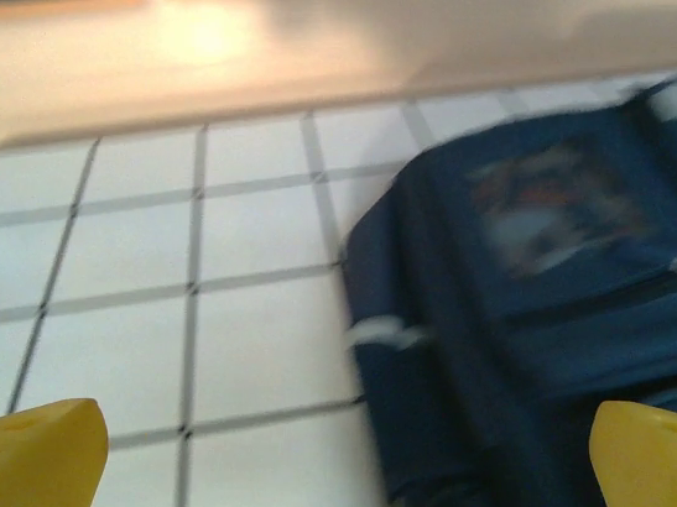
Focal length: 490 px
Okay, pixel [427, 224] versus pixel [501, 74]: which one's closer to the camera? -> pixel [427, 224]
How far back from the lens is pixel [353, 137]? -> 0.441 m
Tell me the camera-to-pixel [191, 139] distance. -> 0.450 m
